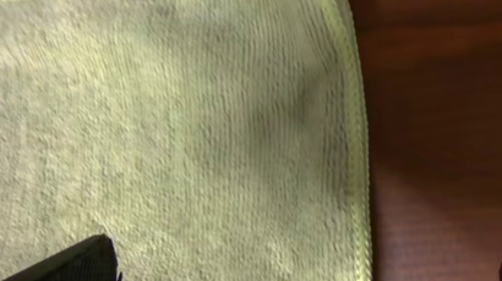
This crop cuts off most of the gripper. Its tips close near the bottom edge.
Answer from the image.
The TCP reaches the cloth seen at (141, 109) after a tool-frame translation of 2.7 inches left, 0.4 inches up and 3.1 inches forward.
